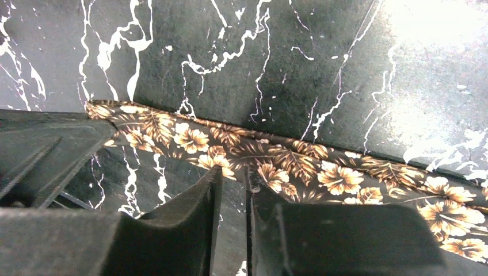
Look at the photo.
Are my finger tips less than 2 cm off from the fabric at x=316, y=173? no
